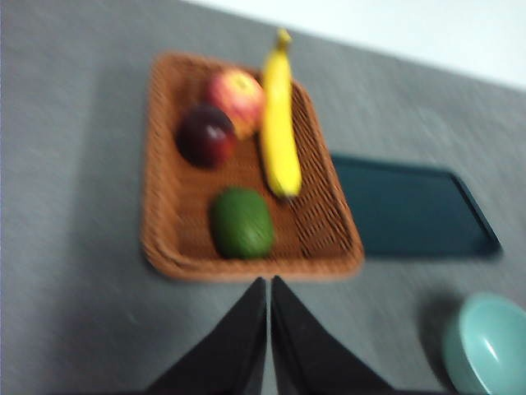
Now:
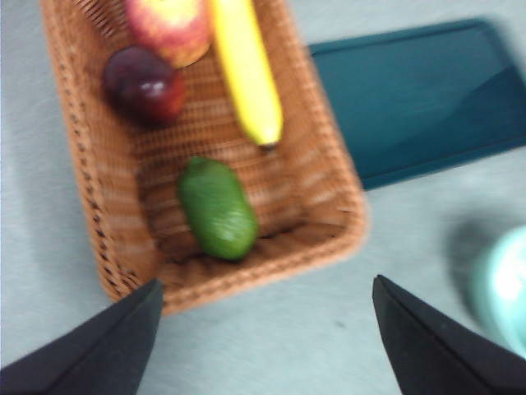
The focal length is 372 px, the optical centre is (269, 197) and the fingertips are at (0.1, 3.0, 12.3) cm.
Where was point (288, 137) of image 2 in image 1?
[302, 197]
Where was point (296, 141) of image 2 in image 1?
[307, 200]
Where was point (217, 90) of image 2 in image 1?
[252, 161]
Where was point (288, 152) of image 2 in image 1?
[299, 208]
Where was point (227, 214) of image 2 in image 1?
[256, 219]
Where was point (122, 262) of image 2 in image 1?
[165, 231]
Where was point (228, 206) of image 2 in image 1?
[258, 215]
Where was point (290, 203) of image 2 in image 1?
[296, 244]
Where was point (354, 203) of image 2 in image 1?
[352, 240]
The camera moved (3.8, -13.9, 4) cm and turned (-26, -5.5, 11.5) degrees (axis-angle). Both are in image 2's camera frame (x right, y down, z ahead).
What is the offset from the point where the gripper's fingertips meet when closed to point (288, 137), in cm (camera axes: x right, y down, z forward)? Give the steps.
Same point in image 1: (302, 197)
Lens distortion: small
With the camera's turn undone = (302, 197) rotated by (26, 5.5, -11.5) degrees = (325, 3)
Parallax in y = 3 − 137 = -134 px
Pixels from centre = 3 − 197 = -194 px
Depth = (focal length × move down − pixels from centre × move ahead) / parallax = (372 × (-13.9) − (-194) × 4) / (-134) = (-5170.8 − (-776)) / (-134) = -4394.8 / (-134) = 32.8 cm
Right of the camera = (x − centre x) × depth / focal length = (288 − 269) × 32.8 / 372 = 1.7 cm
Down from the camera = (y − centre y) × depth / focal length = (137 − 197) × 32.8 / 372 = -5.3 cm
From the fingertips = (right, down, depth) − fingertips = (1.7, -5.3, 32.8) − (0.1, 3.0, 12.3) = (1.6, -8.3, 20.5) cm
Is that point where the fingertips would close? no
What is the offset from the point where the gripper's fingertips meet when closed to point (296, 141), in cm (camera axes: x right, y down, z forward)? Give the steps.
Same point in image 1: (307, 200)
Lens distortion: small
With the camera's turn undone = (307, 200) rotated by (26, 5.5, -11.5) degrees = (332, 6)
Parallax in y = 6 − 141 = -135 px
Pixels from centre = 6 − 197 = -191 px
Depth = (focal length × move down − pixels from centre × move ahead) / parallax = (372 × (-13.9) − (-191) × 4) / (-135) = (-5170.8 − (-764)) / (-135) = -4406.8 / (-135) = 32.6 cm
Right of the camera = (x − centre x) × depth / focal length = (296 − 269) × 32.6 / 372 = 2.4 cm
Down from the camera = (y − centre y) × depth / focal length = (141 − 197) × 32.6 / 372 = -4.9 cm
From the fingertips = (right, down, depth) − fingertips = (2.4, -4.9, 32.6) − (0.1, 3.0, 12.3) = (2.3, -7.9, 20.3) cm
Is that point where the fingertips would close? no
